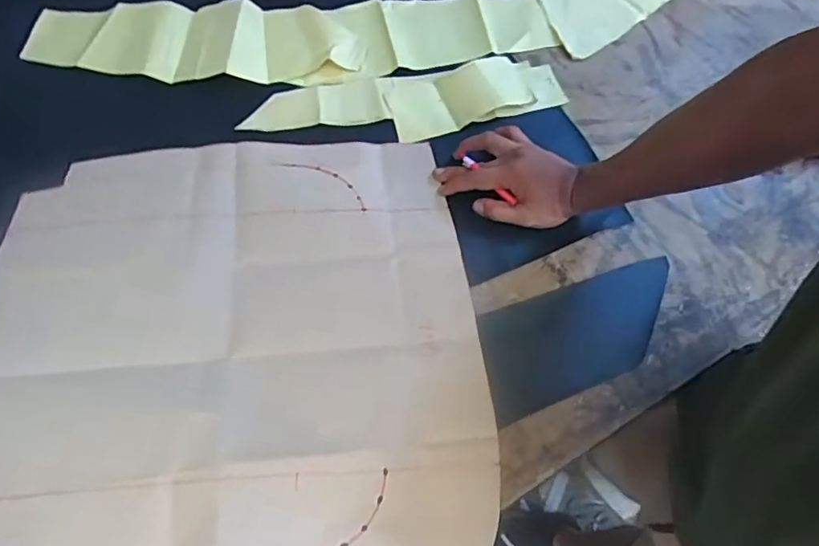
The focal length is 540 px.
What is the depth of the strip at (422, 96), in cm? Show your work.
Edge pixels: (239, 129), (556, 79)
Physical size ≈ 40.9 cm
Size in the image = √((556 - 239)² + (129 - 79)²) = 321 px
Depth = focal length · physical size / size in the image = 540 · 40.9 / 321 = 68.8 cm
